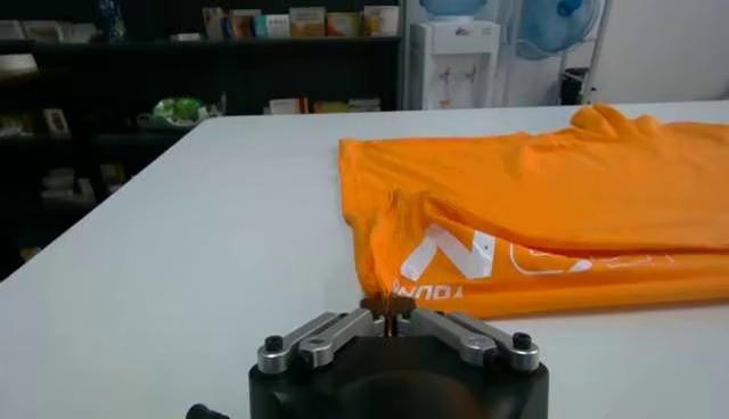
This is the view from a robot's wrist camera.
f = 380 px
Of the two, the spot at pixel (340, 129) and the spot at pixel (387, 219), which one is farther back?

the spot at pixel (340, 129)

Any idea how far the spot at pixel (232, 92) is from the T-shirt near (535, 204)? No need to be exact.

approx. 1780 millimetres

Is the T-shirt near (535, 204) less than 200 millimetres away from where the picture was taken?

nope

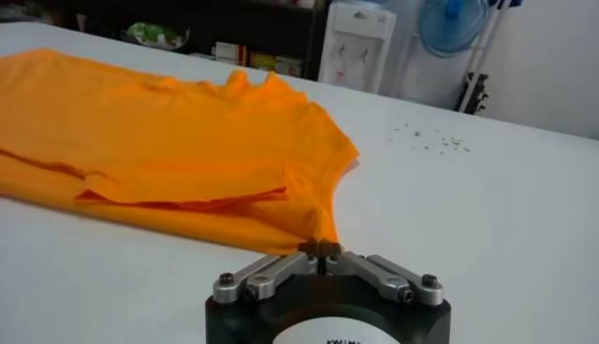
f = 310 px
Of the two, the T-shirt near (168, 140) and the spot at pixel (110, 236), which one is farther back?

the T-shirt near (168, 140)

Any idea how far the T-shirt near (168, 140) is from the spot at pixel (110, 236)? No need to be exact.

approx. 150 millimetres

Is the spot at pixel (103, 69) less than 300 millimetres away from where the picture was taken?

nope

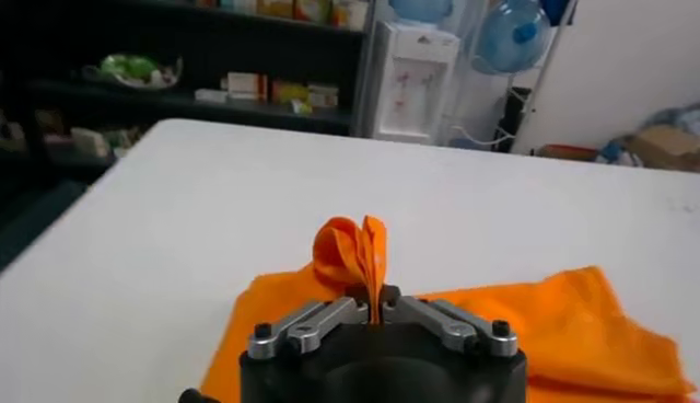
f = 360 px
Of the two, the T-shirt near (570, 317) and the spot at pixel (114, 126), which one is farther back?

the spot at pixel (114, 126)

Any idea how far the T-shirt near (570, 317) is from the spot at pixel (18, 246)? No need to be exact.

approx. 1884 millimetres

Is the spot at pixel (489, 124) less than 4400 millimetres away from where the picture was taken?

yep

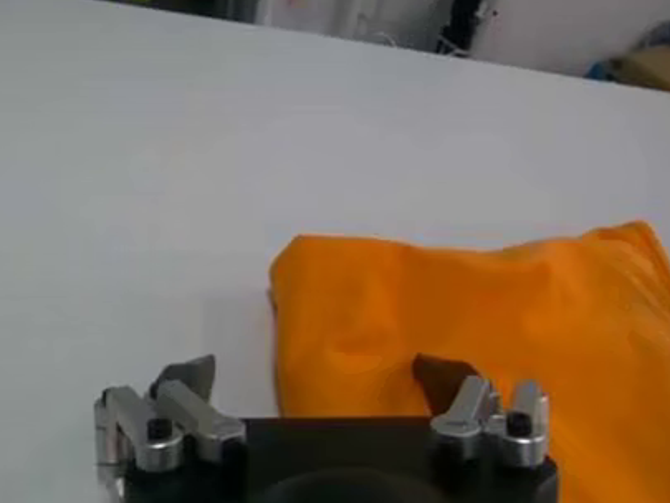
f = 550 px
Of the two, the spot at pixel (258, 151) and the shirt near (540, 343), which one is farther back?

the spot at pixel (258, 151)

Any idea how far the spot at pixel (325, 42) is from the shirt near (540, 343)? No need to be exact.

approx. 412 millimetres

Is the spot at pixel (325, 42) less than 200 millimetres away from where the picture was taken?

nope

